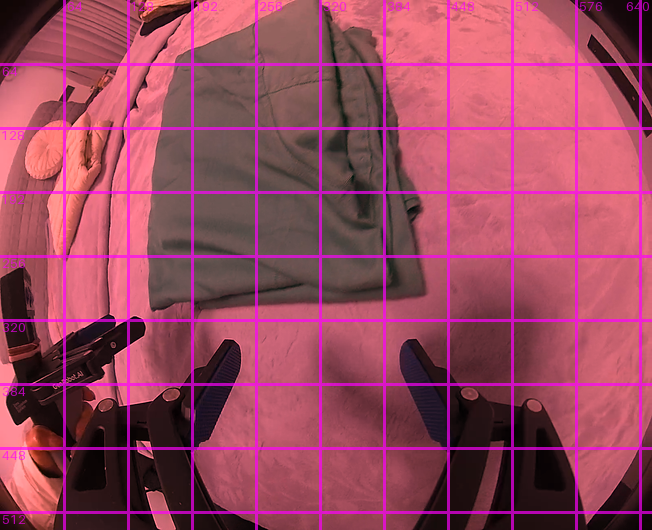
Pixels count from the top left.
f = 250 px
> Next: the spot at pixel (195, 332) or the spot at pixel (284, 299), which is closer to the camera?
the spot at pixel (284, 299)
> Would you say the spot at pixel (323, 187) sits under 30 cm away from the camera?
yes
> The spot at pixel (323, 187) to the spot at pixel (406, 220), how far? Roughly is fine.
6 cm
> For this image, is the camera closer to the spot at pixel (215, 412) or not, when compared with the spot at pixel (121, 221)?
yes
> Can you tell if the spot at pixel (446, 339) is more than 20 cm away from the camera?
no
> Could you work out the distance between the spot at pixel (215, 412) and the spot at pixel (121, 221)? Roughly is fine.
44 cm
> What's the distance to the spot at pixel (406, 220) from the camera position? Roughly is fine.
15 cm
